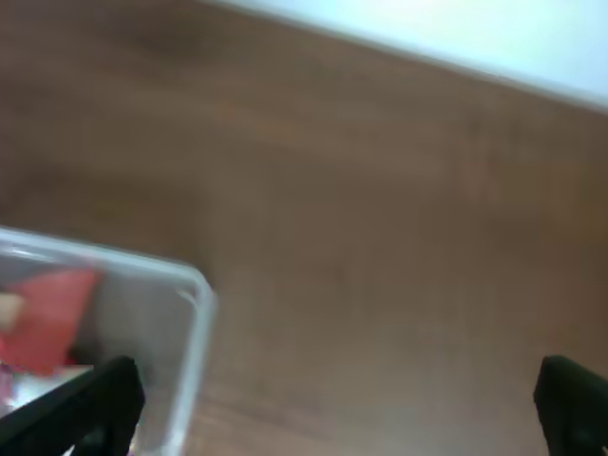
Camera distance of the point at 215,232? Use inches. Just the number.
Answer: 16.3
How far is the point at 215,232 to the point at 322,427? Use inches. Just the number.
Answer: 8.3
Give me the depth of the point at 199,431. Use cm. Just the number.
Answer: 37.5
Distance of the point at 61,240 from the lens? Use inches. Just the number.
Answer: 16.2
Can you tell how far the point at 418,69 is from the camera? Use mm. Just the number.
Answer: 455
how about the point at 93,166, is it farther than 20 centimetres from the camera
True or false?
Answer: true
